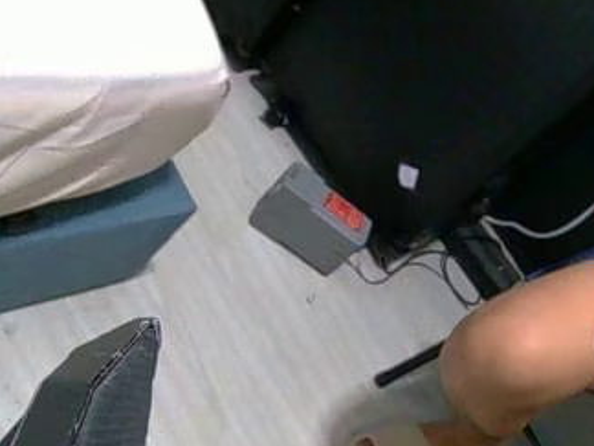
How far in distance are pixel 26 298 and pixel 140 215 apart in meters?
0.188

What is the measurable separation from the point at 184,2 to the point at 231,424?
56.5cm

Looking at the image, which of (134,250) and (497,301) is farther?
(134,250)

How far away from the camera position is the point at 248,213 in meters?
1.274

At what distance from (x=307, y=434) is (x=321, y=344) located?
0.166m

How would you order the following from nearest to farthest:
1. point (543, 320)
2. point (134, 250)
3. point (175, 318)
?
1. point (543, 320)
2. point (134, 250)
3. point (175, 318)

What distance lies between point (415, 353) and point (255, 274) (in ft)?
1.094

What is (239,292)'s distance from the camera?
45.83 inches

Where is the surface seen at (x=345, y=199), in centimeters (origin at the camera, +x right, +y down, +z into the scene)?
(8.9, -4.3, 135.7)

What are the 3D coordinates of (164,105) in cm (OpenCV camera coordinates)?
(-12.6, -11.1, 71.4)

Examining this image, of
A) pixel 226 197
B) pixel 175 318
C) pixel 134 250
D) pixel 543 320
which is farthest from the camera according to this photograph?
pixel 226 197

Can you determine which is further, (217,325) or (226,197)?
(226,197)

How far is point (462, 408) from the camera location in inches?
33.34

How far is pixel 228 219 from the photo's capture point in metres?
1.237

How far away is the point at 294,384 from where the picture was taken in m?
1.124

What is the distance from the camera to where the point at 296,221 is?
4.004ft

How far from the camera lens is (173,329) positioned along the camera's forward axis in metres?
1.060

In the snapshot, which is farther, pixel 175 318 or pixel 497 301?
pixel 175 318

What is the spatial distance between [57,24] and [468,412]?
595 millimetres

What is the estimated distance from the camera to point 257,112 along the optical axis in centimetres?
141.4

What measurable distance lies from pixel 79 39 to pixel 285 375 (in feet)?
2.098

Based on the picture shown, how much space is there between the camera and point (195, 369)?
41.04 inches

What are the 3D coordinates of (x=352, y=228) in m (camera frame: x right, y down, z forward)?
(0.091, 0.010, 1.211)
